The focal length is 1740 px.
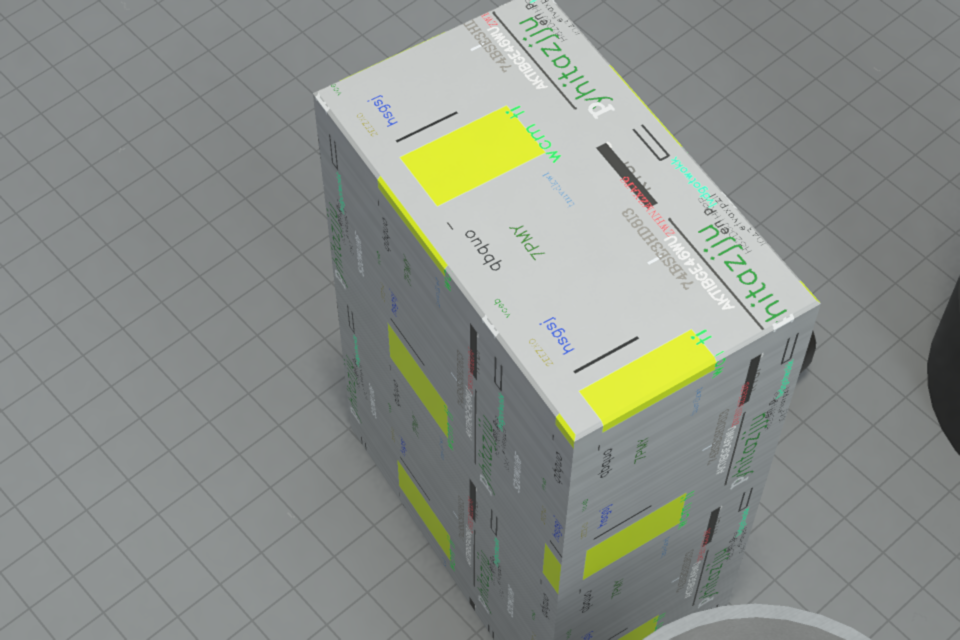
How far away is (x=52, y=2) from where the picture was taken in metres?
0.597

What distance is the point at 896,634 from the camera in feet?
1.549

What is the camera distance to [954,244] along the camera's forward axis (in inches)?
21.39

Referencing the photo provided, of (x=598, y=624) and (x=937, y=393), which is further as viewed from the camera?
(x=937, y=393)

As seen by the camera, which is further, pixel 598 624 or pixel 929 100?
pixel 929 100

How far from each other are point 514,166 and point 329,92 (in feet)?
0.148

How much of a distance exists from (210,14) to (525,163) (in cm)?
25.7

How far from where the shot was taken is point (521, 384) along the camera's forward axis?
34.6 centimetres

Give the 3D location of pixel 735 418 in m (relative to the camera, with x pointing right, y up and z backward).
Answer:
(0.055, -0.021, -0.373)

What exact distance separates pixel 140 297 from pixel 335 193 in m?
0.148

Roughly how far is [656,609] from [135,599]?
0.471ft

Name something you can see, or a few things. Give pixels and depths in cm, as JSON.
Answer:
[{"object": "box", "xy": [553, 328], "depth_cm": 34.7}]

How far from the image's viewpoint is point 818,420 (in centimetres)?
50.8

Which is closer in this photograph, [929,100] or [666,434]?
[666,434]

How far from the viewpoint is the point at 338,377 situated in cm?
51.6

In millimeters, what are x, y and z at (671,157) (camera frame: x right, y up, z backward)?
(41, 35, -370)

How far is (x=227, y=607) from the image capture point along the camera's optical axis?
475 millimetres

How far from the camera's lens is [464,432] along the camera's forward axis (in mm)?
400
